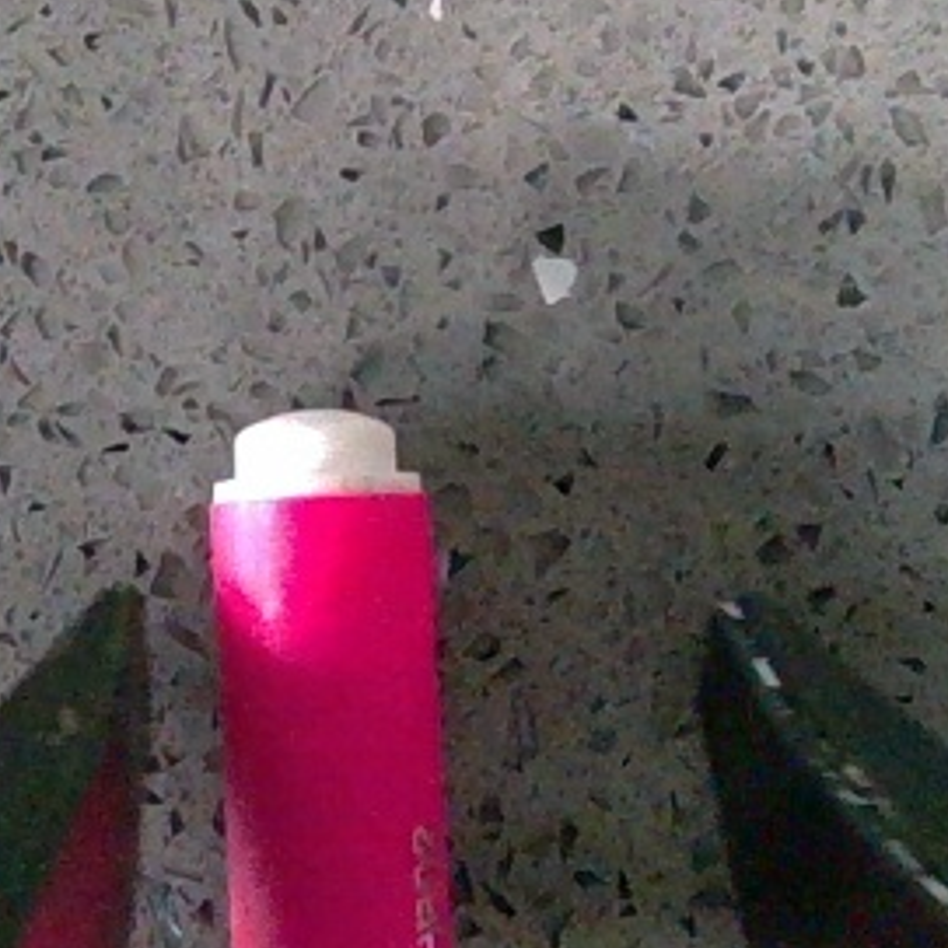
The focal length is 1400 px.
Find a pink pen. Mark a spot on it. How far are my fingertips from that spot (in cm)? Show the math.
Where the fingertips would meet: pixel (394, 641), depth ≈ 10.0 cm
Pink pen: pixel (327, 571), depth ≈ 9.3 cm
Forward = object depth - fingertip depth = 9.3 - 10.0 = -0.7 cm
Right of the fingertips ≈ -0.5 cm
Down from the fingertips ≈ -0.6 cm
Total distance = sqrt(forward^2 + right^2 + down^2) = sqrt((-0.7)^2 + (-0.5)^2 + (-0.6)^2) = 1.0 cm
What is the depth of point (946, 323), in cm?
10.4
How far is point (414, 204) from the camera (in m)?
0.11
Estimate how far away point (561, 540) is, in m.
0.10
